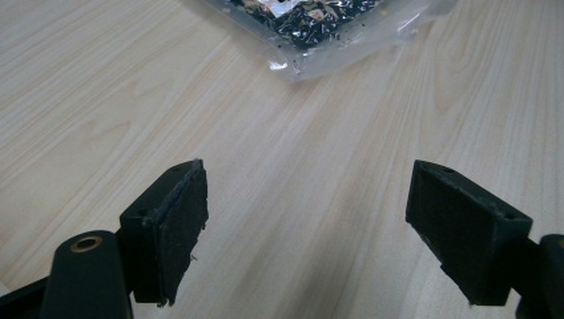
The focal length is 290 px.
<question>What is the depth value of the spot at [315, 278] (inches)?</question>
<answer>5.2in</answer>
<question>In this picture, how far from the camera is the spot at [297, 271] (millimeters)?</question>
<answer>133mm</answer>
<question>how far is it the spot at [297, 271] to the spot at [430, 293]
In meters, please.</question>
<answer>0.060m</answer>
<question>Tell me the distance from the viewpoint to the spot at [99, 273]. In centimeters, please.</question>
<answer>5.5cm</answer>
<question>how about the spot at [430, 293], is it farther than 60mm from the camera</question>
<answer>yes</answer>
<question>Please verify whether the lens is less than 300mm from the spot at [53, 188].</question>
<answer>yes</answer>
